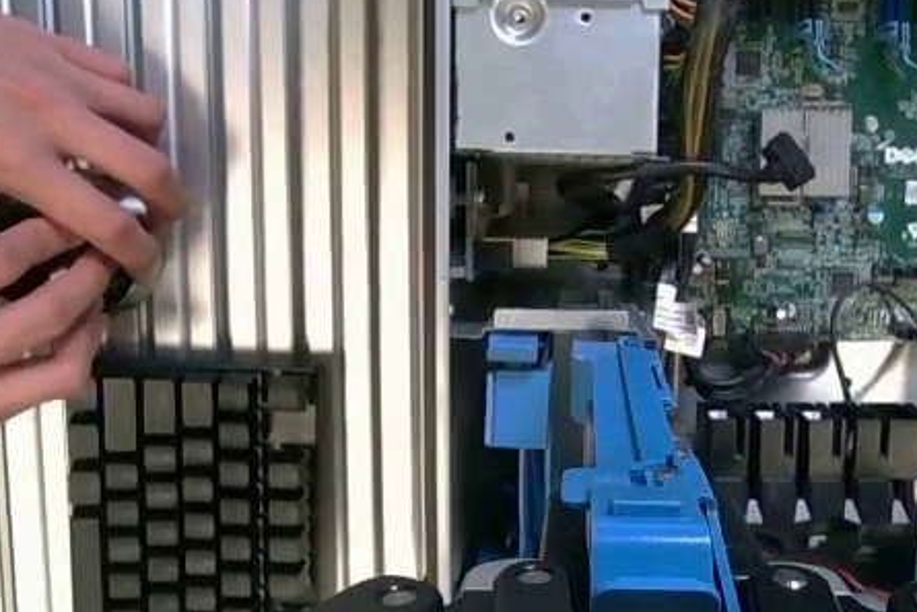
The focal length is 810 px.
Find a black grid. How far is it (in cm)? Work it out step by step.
Position in the image: (190, 460)
Opposite edges: (99, 538), (310, 538)
Apparent span = 310 - 99 = 211 px
True span ~ 10.8 cm
Distance = focal length * true span / apparent span = 810 * 10.8 / 211 = 41.5 cm
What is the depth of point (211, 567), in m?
0.406
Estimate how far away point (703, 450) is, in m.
0.348
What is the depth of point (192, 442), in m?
0.398
